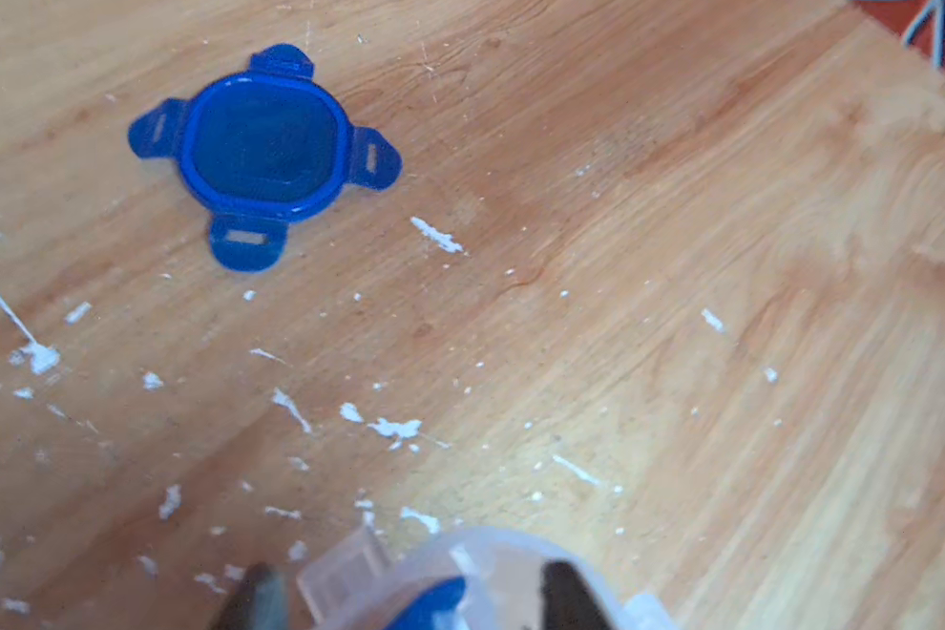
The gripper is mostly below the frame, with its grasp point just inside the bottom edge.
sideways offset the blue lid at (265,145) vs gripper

0.072 metres left.

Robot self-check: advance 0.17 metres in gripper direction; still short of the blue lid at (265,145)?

Yes.

